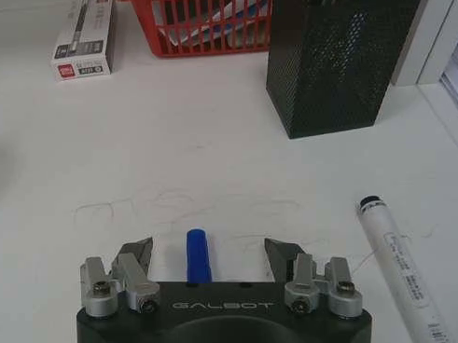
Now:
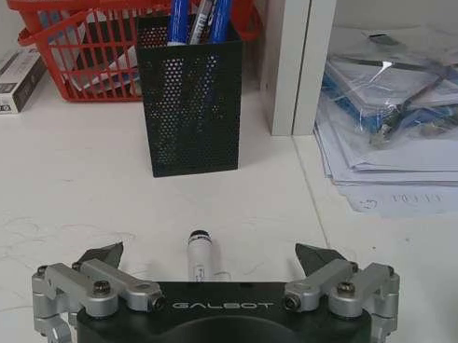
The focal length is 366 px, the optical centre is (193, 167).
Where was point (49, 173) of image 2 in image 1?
[176, 140]
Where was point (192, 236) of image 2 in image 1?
[366, 202]
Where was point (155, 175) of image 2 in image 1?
[290, 137]
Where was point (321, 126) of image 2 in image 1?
[449, 73]
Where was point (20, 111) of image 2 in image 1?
[111, 71]
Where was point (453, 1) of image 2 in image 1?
out of view
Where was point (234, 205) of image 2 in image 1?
[385, 165]
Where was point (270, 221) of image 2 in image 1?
[429, 180]
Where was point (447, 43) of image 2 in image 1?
out of view
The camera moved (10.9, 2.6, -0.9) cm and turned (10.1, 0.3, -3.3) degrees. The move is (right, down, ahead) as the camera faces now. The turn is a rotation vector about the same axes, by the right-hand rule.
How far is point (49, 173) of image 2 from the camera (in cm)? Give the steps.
In image 1: (176, 140)
Lens distortion: small
With the camera's turn undone = (176, 140) rotated by (-10.1, -0.3, 3.3) degrees = (174, 204)
Disparity in x = 174 − 49 = 125 px
Pixels from centre = 174 − 193 = -19 px
Depth = (focal length × move right − pixels from centre × move ahead) / disparity = (366 × 10.9 − (-19) × (-0.9)) / 125 = (3989.4 − 17.1) / 125 = 3972.3 / 125 = 31.8 cm
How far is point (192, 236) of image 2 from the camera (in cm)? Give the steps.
In image 1: (366, 202)
Lens distortion: small
With the camera's turn undone = (366, 202) rotated by (-10.1, -0.3, 3.3) degrees = (366, 279)
Disparity in x = 366 − 192 = 174 px
Pixels from centre = 366 − 193 = 173 px
Depth = (focal length × move right − pixels from centre × move ahead) / disparity = (366 × 10.9 − 173 × (-0.9)) / 174 = (3989.4 − (-155.7)) / 174 = 4145.1 / 174 = 23.8 cm
